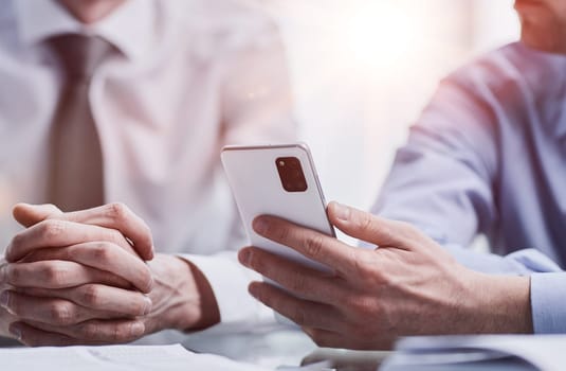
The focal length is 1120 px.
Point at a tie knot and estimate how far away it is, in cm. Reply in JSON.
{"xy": [79, 54], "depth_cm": 134.4}
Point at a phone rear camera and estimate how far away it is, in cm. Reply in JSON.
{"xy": [291, 174], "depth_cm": 85.7}
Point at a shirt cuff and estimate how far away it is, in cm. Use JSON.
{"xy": [232, 290], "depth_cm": 102.8}
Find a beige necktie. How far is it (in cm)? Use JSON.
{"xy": [75, 125], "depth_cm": 132.0}
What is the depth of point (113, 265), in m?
0.887
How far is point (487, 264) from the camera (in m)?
1.007
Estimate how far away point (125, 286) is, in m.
0.911
